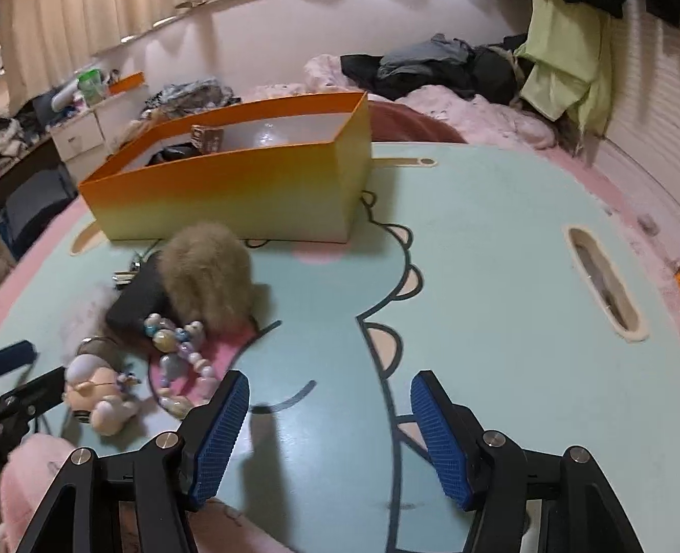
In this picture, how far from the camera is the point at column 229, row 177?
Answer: 170mm
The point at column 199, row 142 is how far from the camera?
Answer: 253mm
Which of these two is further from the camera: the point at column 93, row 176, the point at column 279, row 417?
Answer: the point at column 93, row 176
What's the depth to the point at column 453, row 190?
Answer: 229mm
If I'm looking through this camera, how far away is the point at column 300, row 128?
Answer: 259mm
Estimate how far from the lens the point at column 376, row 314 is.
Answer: 151mm
